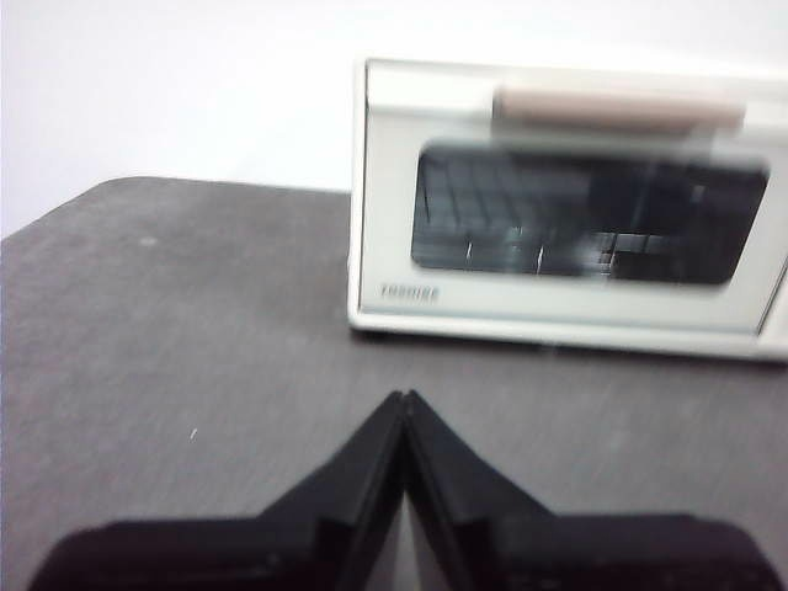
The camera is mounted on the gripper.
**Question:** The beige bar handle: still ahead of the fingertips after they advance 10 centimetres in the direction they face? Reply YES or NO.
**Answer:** YES.

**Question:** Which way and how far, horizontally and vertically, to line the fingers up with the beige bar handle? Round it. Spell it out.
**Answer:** Right: fourteen centimetres / up: six centimetres.

